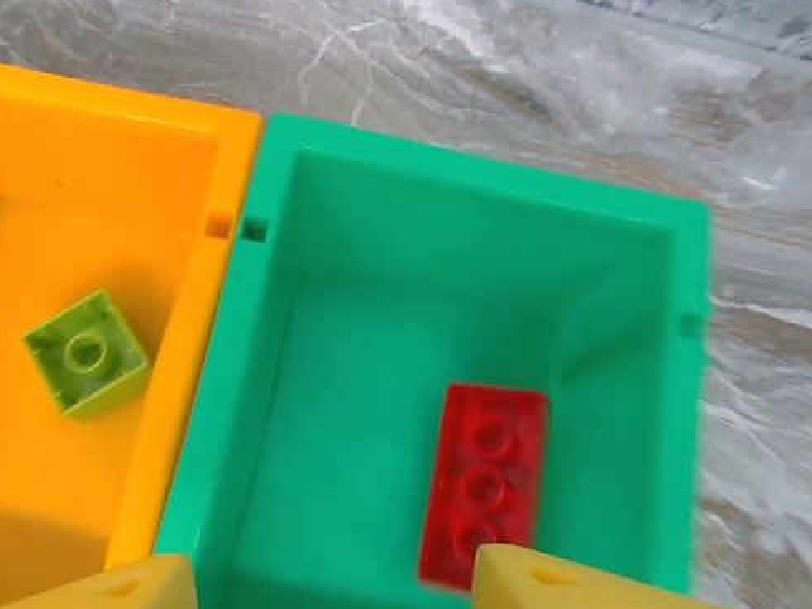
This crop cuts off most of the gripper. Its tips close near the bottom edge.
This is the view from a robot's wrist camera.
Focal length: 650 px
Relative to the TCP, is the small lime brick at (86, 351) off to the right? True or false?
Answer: False.
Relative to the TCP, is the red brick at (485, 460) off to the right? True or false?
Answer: True.
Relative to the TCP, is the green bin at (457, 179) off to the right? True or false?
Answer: True.
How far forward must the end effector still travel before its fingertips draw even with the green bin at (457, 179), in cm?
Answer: About 10.1 cm.
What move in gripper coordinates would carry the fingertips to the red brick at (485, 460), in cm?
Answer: Right by 4.9 cm, down by 5.0 cm and forward by 9.7 cm.
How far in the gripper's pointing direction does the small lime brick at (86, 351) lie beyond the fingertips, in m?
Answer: Approx. 0.124 m.
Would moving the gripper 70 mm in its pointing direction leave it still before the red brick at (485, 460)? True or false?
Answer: True.
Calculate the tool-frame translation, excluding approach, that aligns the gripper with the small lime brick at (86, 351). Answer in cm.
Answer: Left by 8.1 cm and down by 2.5 cm.
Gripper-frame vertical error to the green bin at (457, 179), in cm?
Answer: Up by 3.7 cm.
